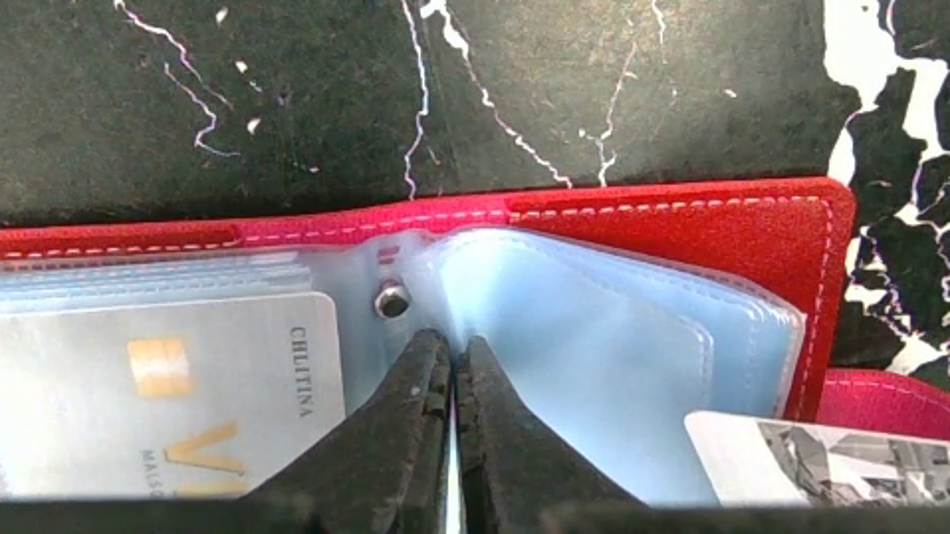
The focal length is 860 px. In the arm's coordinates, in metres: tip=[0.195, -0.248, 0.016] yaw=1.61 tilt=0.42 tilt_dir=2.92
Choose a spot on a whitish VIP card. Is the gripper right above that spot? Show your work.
Whitish VIP card: pixel (149, 398)
Spot straight below the gripper: (449, 339)
Error right in the image ≈ -0.051 m
Error up in the image ≈ -0.004 m
Image right, in the arm's axes = (cos(yaw), sin(yaw)) = (cos(1.61), sin(1.61)) = (-0.039, 0.999)
Image up, in the arm's axes = (-sin(yaw), cos(yaw)) = (-0.999, -0.039)
Move = error right · image right + error up · image up = -0.051 · (-0.039, 0.999) + (-0.004) · (-0.999, -0.039) = (0.006, -0.051) m
Goal = tip + move = (0.195, -0.248) + (0.006, -0.051) = (0.201, -0.299) m
Distance to move = √(0.006² + (-0.051)²) = 0.051 m
Lined up (within 0.02 m)? 0.051 ≥ 0.02, so no
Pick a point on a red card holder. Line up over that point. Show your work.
Red card holder: pixel (762, 229)
Spot straight below the gripper: (449, 339)
Error right in the image ≈ 0.053 m
Error up in the image ≈ 0.020 m
Image right, in the arm's axes = (cos(yaw), sin(yaw)) = (cos(1.61), sin(1.61)) = (-0.039, 0.999)
Image up, in the arm's axes = (-sin(yaw), cos(yaw)) = (-0.999, -0.039)
Move = error right · image right + error up · image up = 0.053 · (-0.039, 0.999) + 0.020 · (-0.999, -0.039) = (-0.022, 0.052) m
Goal = tip + move = (0.195, -0.248) + (-0.022, 0.052) = (0.173, -0.196) m
Distance to move = √((-0.022)² + 0.052²) = 0.056 m
Already lined up (within 0.02 m)? 0.056 ≥ 0.02, so no
